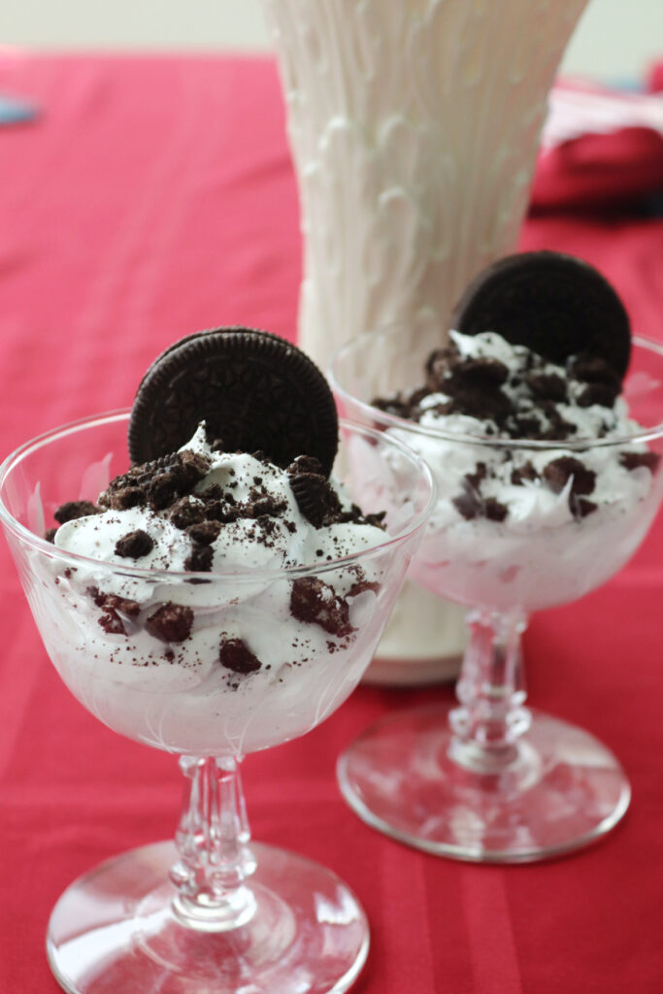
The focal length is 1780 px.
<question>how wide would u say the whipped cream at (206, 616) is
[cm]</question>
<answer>roughly 6.8 centimetres</answer>
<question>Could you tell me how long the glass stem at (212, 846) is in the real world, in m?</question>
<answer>Best guess, 0.039 metres.</answer>
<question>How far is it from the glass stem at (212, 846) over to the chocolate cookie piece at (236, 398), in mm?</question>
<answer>Looks like 103 millimetres.</answer>
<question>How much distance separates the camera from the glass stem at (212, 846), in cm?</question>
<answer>It's about 40.6 centimetres away.</answer>
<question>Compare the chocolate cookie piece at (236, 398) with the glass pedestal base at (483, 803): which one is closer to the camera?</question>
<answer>The chocolate cookie piece is closer.</answer>
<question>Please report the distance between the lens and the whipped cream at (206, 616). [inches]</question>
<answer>Depth: 13.8 inches.</answer>
